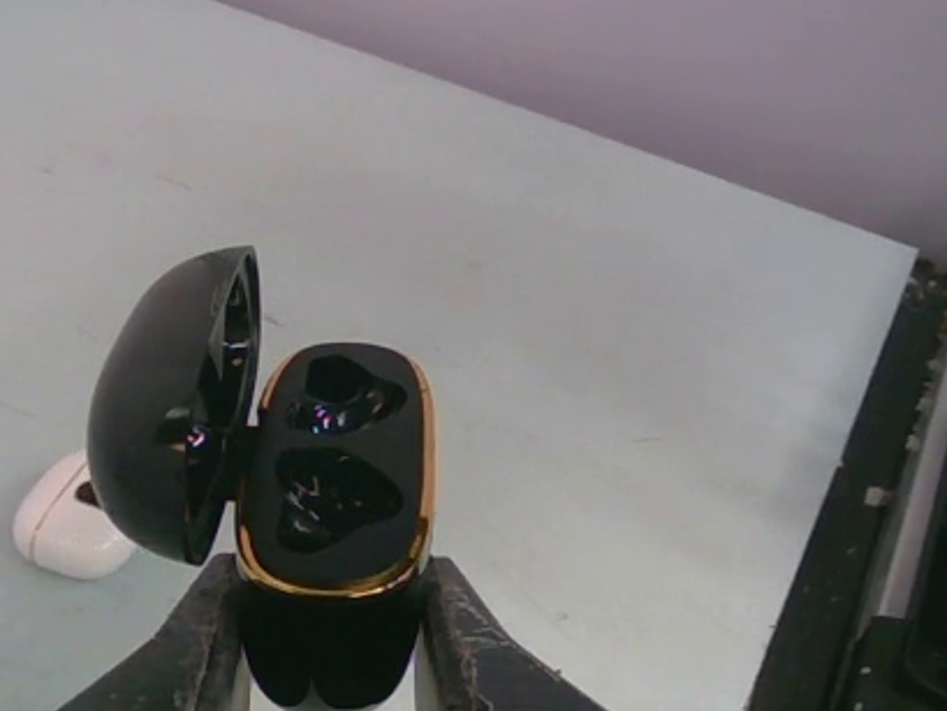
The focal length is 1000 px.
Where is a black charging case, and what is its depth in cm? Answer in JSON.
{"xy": [320, 468], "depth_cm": 12.3}
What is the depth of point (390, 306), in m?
0.511
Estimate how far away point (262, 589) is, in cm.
11.1
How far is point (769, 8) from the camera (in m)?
0.630
